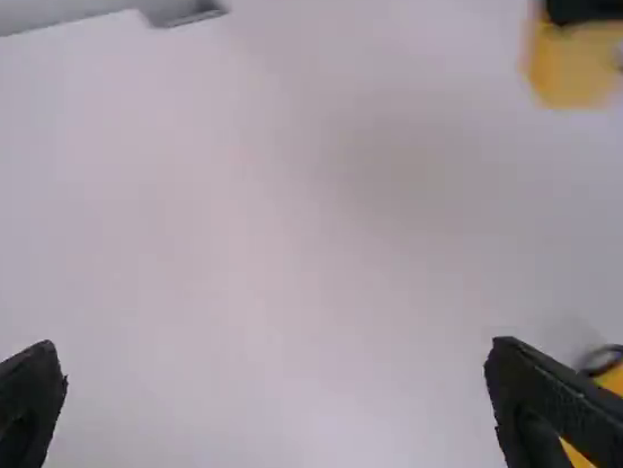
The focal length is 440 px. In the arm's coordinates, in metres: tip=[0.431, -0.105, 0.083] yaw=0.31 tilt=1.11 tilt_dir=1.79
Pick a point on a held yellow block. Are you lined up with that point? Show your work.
Held yellow block: pixel (571, 67)
Going straight down, the gripper lands at: (232, 446)
Offset right in the image ≈ 0.097 m
Offset up in the image ≈ 0.094 m
Image right, in the arm's axes = (cos(yaw), sin(yaw)) = (cos(0.31), sin(0.31)) = (0.952, 0.305)
Image up, in the arm's axes = (-sin(yaw), cos(yaw)) = (-0.305, 0.952)
Move = offset right * image right + offset up * image up = 0.097 * (0.952, 0.305) + 0.094 * (-0.305, 0.952) = (0.064, 0.119) m
New position = tip + move = (0.431, -0.105) + (0.064, 0.119) = (0.495, 0.014) m
Length of the move = sqrt(0.064^2 + 0.119^2) = 0.135 m
Lined up (within 0.02 m)? 0.135 >= 0.02, so no
